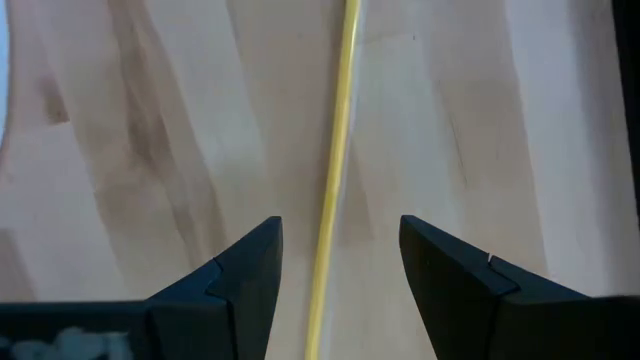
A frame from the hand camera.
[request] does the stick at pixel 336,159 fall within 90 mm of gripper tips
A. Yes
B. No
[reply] A
